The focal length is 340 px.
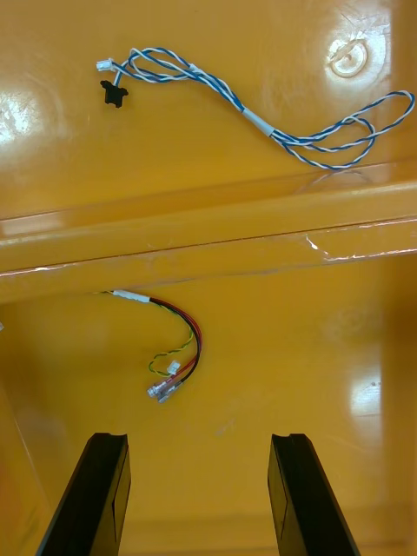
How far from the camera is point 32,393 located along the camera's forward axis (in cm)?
25.6

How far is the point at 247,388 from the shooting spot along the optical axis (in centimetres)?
24.5

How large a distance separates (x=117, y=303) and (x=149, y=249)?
0.291 ft

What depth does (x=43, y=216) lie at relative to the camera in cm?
20.8

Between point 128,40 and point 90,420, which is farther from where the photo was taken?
point 90,420

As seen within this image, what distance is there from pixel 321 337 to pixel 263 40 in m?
0.18

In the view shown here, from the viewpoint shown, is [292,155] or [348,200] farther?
[292,155]

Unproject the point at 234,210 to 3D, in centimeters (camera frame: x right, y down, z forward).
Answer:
(1.4, -2.9, 14.6)

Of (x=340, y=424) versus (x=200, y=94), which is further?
(x=340, y=424)

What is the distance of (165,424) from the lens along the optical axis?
258 mm

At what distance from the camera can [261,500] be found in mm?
278

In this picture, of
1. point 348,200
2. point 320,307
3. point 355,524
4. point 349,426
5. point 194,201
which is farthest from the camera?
point 355,524

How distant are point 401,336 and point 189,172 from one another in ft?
0.58

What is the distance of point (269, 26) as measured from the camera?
17.6 centimetres

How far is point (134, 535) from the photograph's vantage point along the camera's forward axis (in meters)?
0.30

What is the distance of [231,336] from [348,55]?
175 millimetres

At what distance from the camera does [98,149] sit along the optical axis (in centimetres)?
19.9

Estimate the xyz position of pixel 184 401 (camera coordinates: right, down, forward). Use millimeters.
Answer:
(-12, 91, 251)

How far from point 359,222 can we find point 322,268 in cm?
7.4

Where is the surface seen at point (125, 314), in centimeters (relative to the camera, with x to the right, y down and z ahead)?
(-5.1, 2.5, 23.1)

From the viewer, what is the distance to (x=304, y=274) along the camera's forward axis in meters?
0.22

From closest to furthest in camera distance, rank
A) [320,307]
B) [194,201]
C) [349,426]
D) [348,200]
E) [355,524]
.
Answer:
[348,200] → [194,201] → [320,307] → [349,426] → [355,524]

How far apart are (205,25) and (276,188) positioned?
0.305 ft
